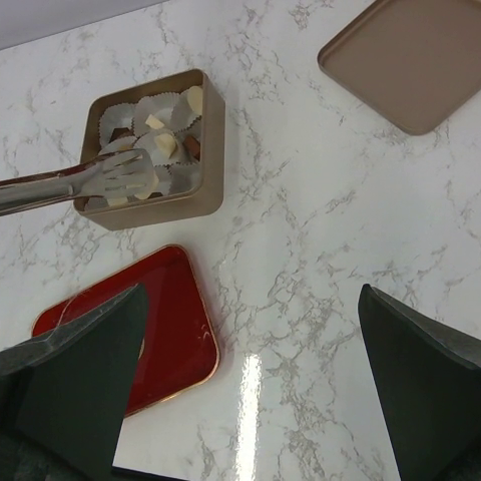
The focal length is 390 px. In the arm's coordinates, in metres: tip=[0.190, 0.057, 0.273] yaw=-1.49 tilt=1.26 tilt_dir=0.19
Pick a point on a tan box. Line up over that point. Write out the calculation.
Tan box: at (204, 197)
Going straight down, the gripper lands at: (347, 356)
Gap right in the picture: about -0.143 m
Gap up in the picture: about 0.182 m
Picture right, in the arm's axes = (cos(yaw), sin(yaw)) = (cos(-1.49), sin(-1.49)) = (0.081, -0.997)
Picture up, in the arm's axes = (-sin(yaw), cos(yaw)) = (0.997, 0.081)
Move = gap right * picture right + gap up * picture up = -0.143 * (0.081, -0.997) + 0.182 * (0.997, 0.081) = (0.170, 0.157) m
Target = tip + move = (0.190, 0.057) + (0.170, 0.157) = (0.360, 0.214) m
Distance to move = sqrt(0.170^2 + 0.157^2) = 0.231 m
Lined up before the move (within 0.02 m)? 0.231 >= 0.02, so no
